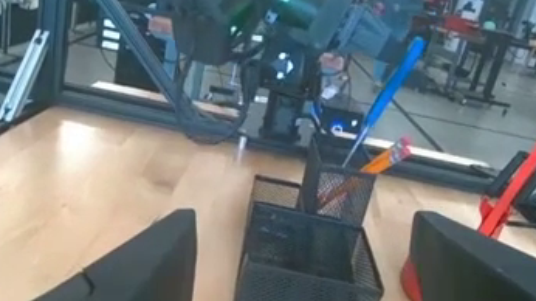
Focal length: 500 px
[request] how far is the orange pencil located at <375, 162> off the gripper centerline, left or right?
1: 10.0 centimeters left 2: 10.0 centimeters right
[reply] 2: 10.0 centimeters right
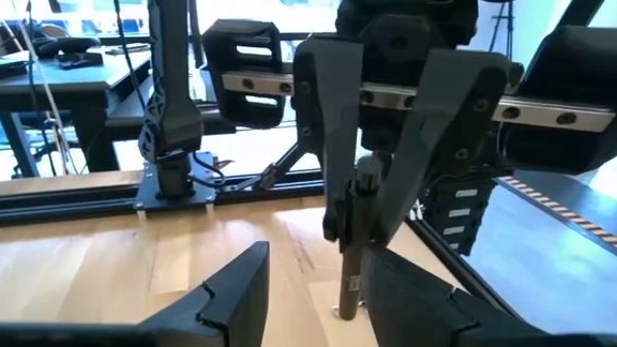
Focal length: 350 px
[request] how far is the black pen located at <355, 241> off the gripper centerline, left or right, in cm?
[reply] 1.3 centimeters right
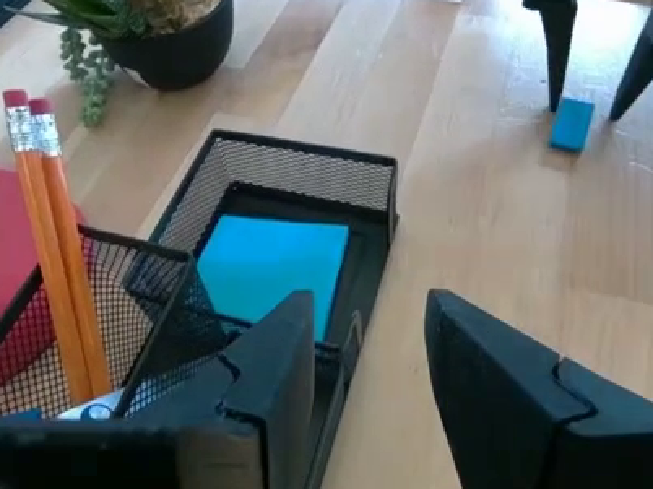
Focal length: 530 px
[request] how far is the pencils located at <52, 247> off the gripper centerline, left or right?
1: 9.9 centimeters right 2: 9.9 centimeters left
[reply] 2: 9.9 centimeters left
